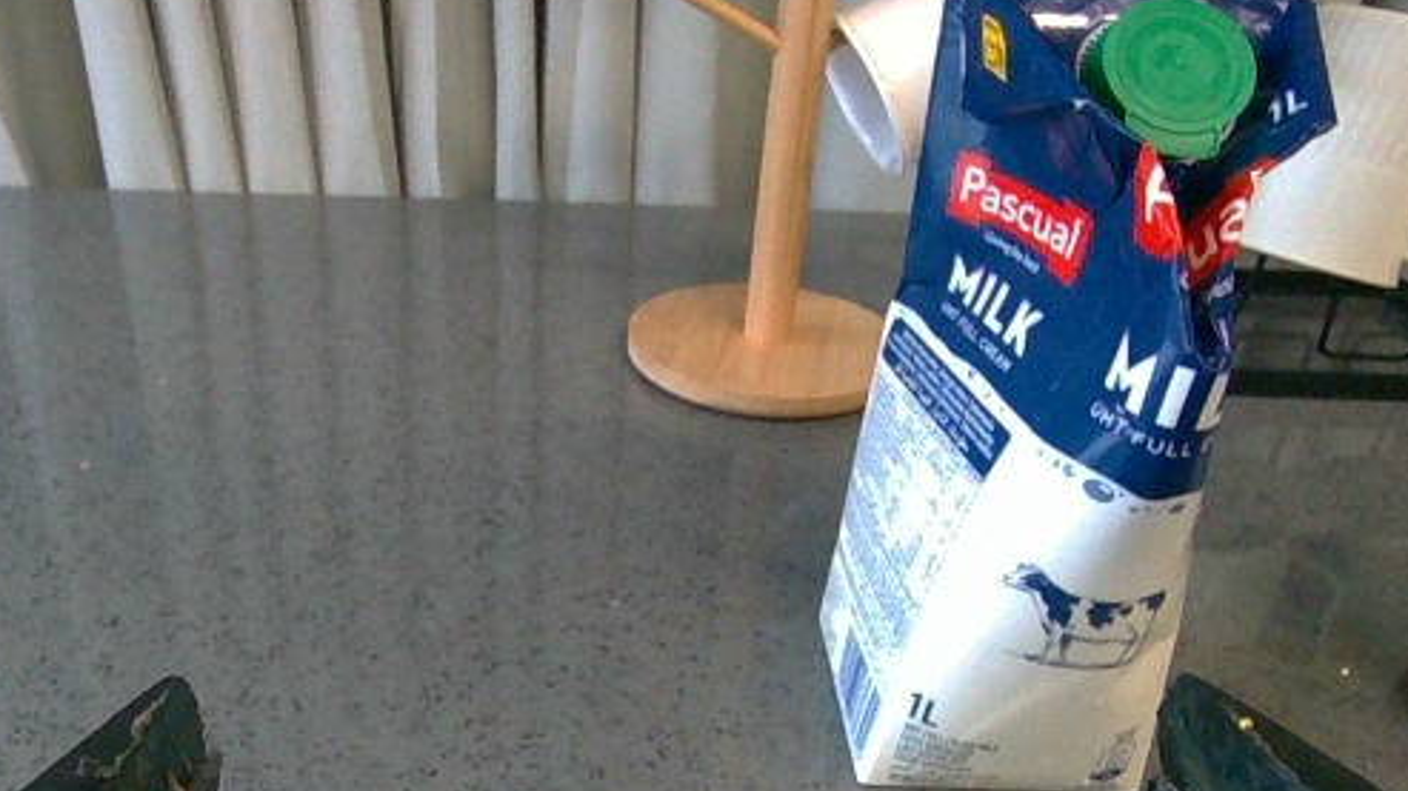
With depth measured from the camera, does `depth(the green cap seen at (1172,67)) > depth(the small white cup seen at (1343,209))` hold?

no

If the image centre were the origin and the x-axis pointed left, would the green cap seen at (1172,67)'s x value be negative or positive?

negative

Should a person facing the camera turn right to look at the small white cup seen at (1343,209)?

no

